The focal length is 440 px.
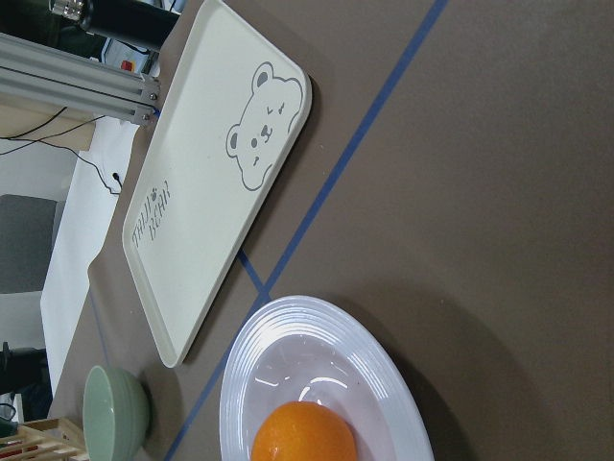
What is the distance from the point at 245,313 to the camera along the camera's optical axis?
17.06 inches

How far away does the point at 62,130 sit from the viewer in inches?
48.15

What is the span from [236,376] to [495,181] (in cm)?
26.0

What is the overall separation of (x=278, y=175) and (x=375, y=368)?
0.682 feet

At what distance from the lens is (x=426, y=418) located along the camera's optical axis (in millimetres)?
273

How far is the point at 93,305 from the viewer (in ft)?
2.656

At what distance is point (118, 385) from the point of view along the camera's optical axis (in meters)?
0.562

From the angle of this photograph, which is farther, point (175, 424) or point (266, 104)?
point (175, 424)

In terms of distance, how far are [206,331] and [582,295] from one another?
374 mm

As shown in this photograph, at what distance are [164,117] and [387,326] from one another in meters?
0.442

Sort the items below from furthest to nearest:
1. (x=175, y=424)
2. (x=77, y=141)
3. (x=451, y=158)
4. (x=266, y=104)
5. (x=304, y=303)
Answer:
(x=77, y=141) → (x=175, y=424) → (x=266, y=104) → (x=304, y=303) → (x=451, y=158)

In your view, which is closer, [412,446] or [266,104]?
[412,446]

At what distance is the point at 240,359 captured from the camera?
1.237ft

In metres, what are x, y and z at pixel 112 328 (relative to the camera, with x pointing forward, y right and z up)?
(0.718, -0.312, -0.160)

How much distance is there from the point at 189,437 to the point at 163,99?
43.5cm

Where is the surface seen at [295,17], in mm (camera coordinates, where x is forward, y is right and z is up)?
(410, -10, 196)

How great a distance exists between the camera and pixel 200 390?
1.605 ft

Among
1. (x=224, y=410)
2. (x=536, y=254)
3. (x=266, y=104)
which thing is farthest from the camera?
(x=266, y=104)

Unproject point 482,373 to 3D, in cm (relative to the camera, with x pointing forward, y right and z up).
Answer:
(24.9, 9.9, -8.0)

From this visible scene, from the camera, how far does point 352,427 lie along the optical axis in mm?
303

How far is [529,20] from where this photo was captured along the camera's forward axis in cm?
24.6

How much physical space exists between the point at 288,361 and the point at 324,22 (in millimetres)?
282
